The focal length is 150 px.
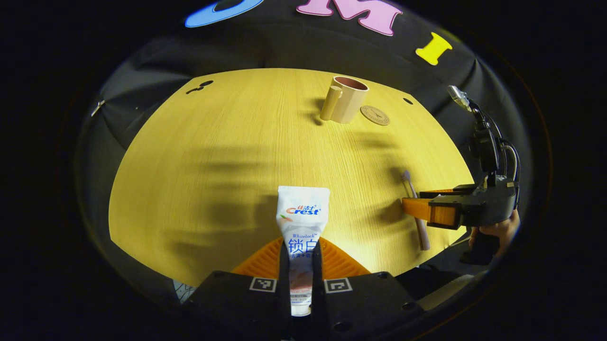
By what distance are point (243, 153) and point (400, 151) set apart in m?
0.34

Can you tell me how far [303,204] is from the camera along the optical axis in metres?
0.13

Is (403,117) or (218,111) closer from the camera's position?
(218,111)

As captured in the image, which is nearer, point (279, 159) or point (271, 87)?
point (279, 159)

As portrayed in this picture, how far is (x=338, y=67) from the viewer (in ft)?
1.56

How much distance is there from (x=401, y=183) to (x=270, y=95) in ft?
1.29

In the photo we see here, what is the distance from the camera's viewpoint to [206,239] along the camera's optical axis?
163 mm

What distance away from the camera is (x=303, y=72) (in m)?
0.47

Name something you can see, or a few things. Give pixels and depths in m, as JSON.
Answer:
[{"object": "bare wooden table", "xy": [227, 157], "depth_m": 0.235}]

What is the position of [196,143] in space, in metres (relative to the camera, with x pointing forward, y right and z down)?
(0.240, -0.209, -0.071)

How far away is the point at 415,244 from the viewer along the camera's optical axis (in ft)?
0.64

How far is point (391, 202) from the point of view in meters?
0.23

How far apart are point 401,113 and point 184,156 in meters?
0.65

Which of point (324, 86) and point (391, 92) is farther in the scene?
point (391, 92)

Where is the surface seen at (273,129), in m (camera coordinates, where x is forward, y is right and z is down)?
(0.279, -0.057, -0.100)

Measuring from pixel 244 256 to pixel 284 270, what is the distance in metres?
0.11

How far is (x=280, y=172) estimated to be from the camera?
23.4 cm

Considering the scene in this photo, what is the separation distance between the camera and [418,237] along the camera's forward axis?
0.20 metres
